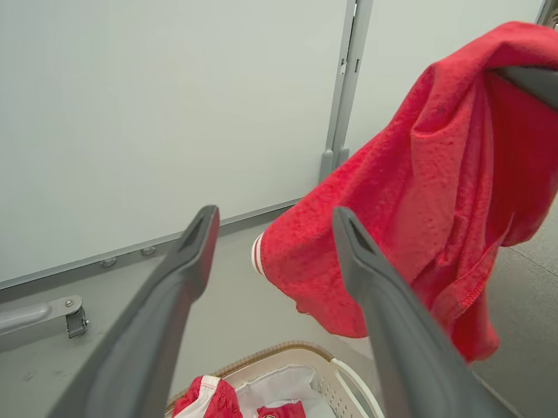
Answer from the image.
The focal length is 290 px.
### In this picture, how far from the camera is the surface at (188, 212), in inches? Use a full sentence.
The camera sees the surface at (188, 212) at a depth of 30 inches.

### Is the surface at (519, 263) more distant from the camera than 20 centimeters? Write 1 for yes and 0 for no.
1

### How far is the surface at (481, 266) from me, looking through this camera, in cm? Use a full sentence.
Looking through the camera, the surface at (481, 266) is about 20 centimeters away.

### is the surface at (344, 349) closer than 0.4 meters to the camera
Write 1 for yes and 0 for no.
0

